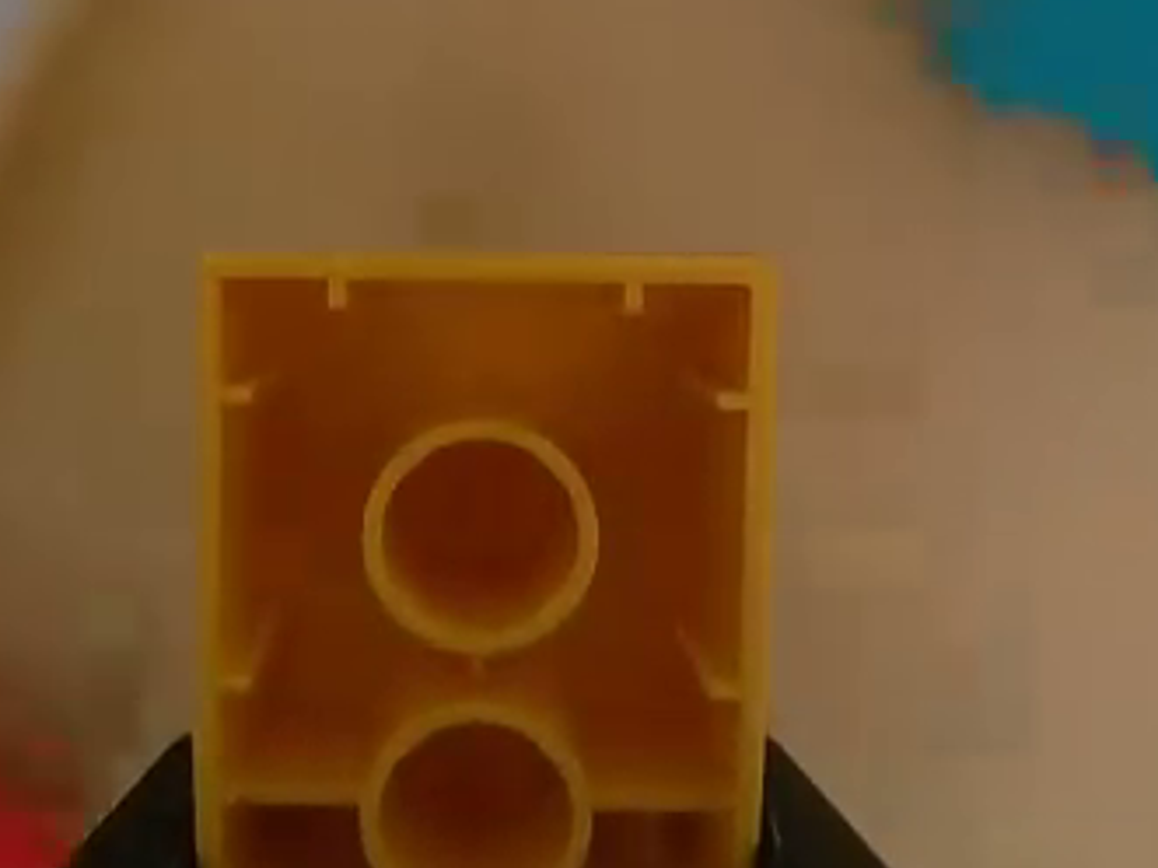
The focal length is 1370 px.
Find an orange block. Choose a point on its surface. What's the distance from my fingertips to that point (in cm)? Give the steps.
Where the fingertips would meet: at (456, 816), depth ≈ 9.5 cm
Orange block: at (477, 743), depth ≈ 8.3 cm
Forward = object depth − fingertip depth = 8.3 − 9.5 = -1.2 cm
Right of the fingertips ≈ 0.1 cm
Down from the fingertips ≈ -0.9 cm
Straight-line distance = √(forward² + right² + down²) = √((-1.2)² + 0.1² + (-0.9)²) = 1.5 cm
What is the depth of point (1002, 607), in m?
0.12
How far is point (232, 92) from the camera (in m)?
0.12
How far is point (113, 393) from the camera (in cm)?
12.5
